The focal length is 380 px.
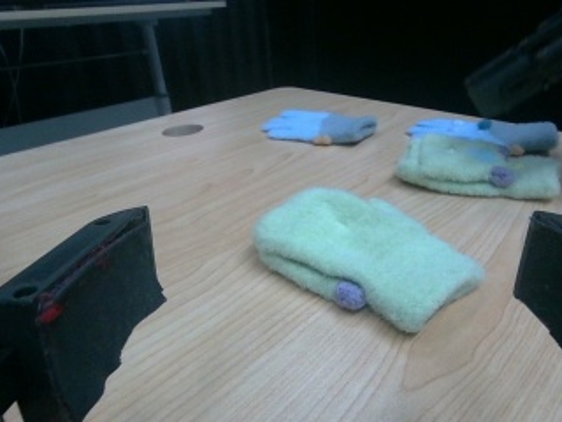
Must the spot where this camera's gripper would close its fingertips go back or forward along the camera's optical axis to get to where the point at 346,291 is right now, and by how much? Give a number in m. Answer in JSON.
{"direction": "forward", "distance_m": 0.066}

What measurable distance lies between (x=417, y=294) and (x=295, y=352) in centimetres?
5.9

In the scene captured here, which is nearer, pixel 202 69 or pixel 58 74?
pixel 58 74

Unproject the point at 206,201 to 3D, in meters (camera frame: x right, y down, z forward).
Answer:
(-0.058, -0.008, 0.300)

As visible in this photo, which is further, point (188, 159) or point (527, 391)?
point (188, 159)

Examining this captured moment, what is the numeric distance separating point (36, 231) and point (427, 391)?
273 millimetres

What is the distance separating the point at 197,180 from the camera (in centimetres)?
33.8

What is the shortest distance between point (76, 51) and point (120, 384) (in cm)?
167.9

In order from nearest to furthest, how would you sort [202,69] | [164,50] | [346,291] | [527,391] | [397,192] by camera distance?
[527,391]
[346,291]
[397,192]
[164,50]
[202,69]

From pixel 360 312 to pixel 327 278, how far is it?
0.023 meters

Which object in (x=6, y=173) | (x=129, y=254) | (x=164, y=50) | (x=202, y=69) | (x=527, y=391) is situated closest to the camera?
(x=129, y=254)

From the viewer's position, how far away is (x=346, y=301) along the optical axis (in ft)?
0.585

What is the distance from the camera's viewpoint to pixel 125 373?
16.4 cm

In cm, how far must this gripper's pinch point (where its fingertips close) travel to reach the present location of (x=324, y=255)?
8.2

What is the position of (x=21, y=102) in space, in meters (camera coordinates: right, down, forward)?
(-0.968, -0.405, 1.470)

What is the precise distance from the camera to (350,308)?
0.179 meters

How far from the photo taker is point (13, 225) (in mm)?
289

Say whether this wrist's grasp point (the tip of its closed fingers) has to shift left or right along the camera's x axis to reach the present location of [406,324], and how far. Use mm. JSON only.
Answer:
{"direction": "right", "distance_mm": 39}

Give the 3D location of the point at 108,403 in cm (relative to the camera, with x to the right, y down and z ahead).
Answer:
(-6.8, 7.6, 15.2)

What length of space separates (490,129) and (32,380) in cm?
40.5

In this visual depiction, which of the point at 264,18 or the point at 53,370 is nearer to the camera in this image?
the point at 53,370

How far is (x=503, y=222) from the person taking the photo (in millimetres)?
242

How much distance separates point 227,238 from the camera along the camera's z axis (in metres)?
0.252

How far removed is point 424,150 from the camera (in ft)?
0.972

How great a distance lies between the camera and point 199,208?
0.955 ft

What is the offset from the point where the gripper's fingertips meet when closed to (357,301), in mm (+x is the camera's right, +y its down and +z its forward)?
(20, 34, 63)

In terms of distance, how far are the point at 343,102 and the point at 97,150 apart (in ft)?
1.072
